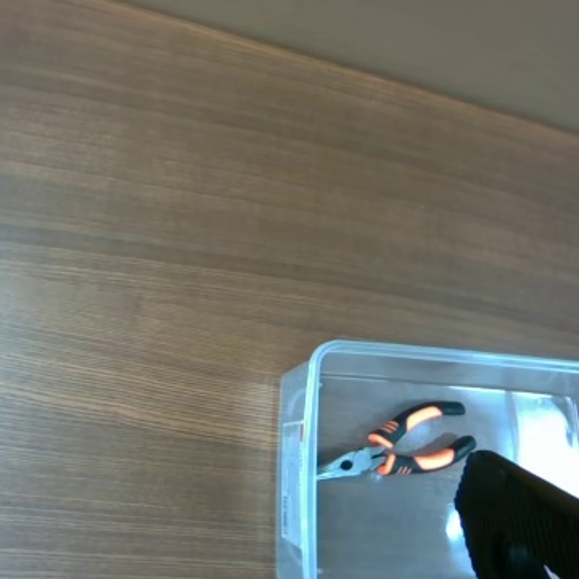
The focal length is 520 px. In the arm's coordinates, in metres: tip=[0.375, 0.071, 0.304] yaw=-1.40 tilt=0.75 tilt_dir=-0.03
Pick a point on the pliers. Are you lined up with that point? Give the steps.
Pliers: pixel (367, 459)
Where the gripper would land if it went straight down: (138, 446)
Error right in the image ≈ 0.180 m
Error up in the image ≈ -0.008 m
Image right, in the arm's axes = (cos(yaw), sin(yaw)) = (cos(-1.40), sin(-1.40)) = (0.170, -0.985)
Image up, in the arm's axes = (-sin(yaw), cos(yaw)) = (0.985, 0.170)
Move = error right * image right + error up * image up = 0.180 * (0.170, -0.985) + (-0.008) * (0.985, 0.170) = (0.023, -0.179) m
Target = tip + move = (0.375, 0.071) + (0.023, -0.179) = (0.398, -0.108) m
Distance to move = sqrt(0.023^2 + (-0.179)^2) = 0.180 m
Lined up (within 0.02 m)? 0.180 >= 0.02, so no
